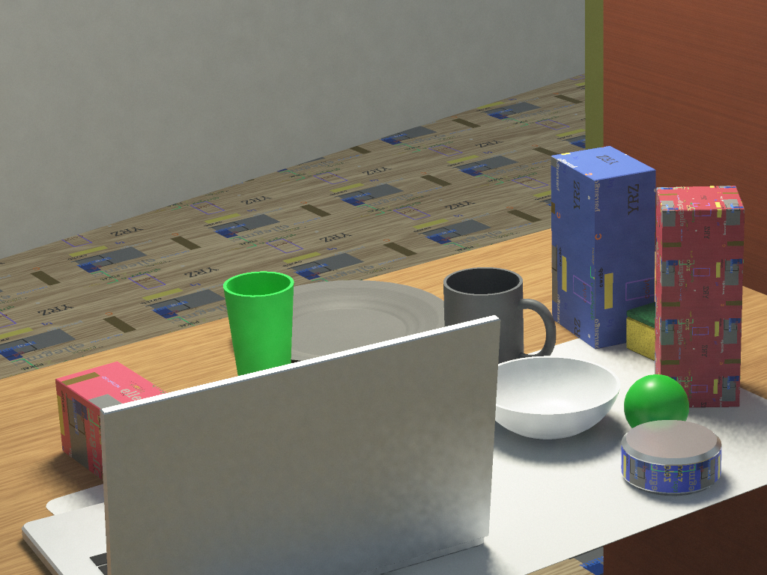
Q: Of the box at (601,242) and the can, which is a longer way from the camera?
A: the box
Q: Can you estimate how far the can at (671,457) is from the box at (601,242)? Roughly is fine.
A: ~0.3 metres
